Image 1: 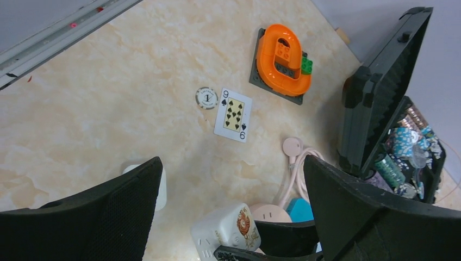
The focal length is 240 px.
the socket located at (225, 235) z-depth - 10 inches
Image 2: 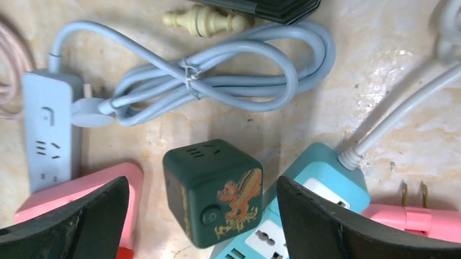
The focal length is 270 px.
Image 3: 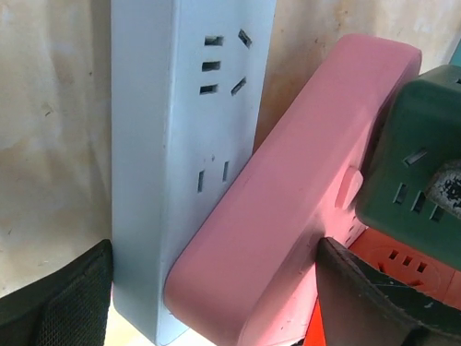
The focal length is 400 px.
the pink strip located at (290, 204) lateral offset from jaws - right: 1 inch
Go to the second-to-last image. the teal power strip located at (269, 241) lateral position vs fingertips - right: 2 inches
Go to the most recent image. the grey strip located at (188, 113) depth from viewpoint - 4 inches
